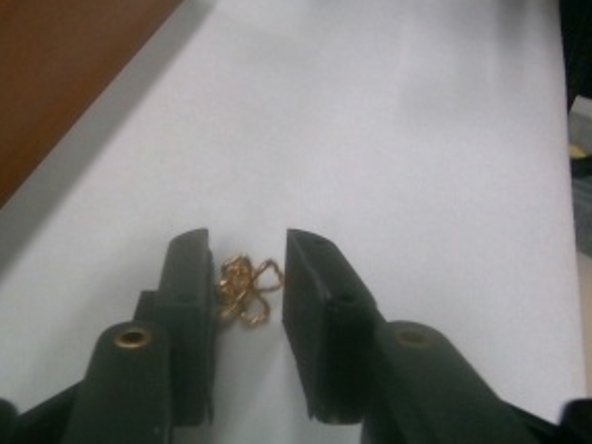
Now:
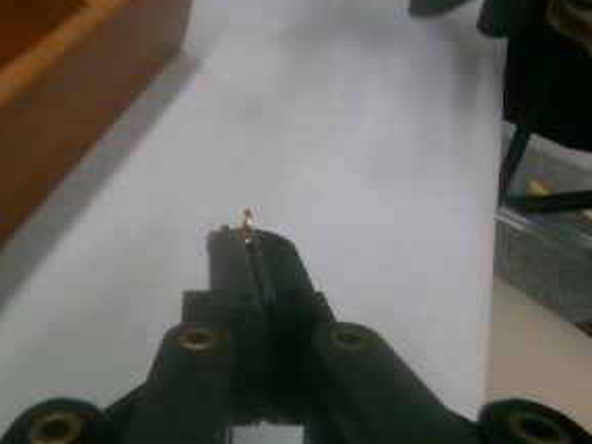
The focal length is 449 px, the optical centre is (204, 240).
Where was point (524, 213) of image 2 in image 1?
hidden
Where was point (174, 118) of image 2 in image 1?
[185, 64]
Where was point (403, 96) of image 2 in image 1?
[442, 29]
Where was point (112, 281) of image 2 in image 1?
[125, 244]
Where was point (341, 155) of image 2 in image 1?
[379, 95]
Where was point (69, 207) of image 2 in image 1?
[71, 164]
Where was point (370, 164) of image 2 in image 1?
[413, 102]
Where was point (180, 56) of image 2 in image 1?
[189, 0]
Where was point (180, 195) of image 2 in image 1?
[198, 145]
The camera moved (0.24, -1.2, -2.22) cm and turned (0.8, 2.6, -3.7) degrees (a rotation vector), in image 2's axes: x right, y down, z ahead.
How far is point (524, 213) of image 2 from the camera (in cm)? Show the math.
In image 1: hidden, so can't triangulate
Depth by eye ≈ 120.1 cm
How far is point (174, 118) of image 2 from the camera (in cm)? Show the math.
In image 1: (185, 64)
Lens distortion: small
Corrected for the turn = (185, 64) rotated by (-0.8, -2.6, 3.7) degrees = (176, 69)
Disparity in y = 69 − 118 = -49 px
Pixels from centre = 69 − 240 = -171 px
Depth = (focal length × move down − pixels from centre × move ahead) ÷ disparity = (449 × (-1.2) − (-171) × (-2.22)) ÷ (-49) = (-538.8 − 379.62) ÷ (-49) = -918.42 ÷ (-49) = 18.7 cm
